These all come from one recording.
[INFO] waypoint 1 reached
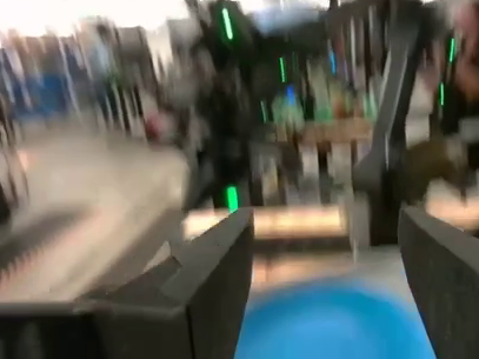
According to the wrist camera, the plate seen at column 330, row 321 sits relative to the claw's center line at 315 millimetres down.
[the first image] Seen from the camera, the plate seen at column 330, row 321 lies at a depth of 499 millimetres.
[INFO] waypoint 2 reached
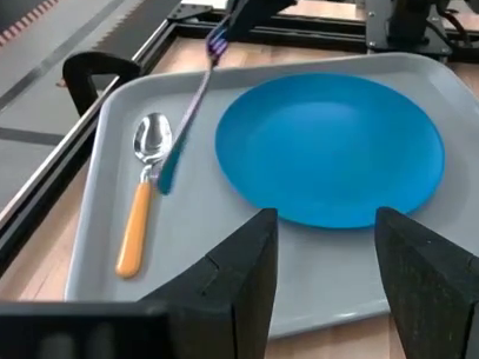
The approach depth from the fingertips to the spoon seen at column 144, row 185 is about 251 millimetres.
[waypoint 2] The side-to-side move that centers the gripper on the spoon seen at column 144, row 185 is 163 millimetres left.
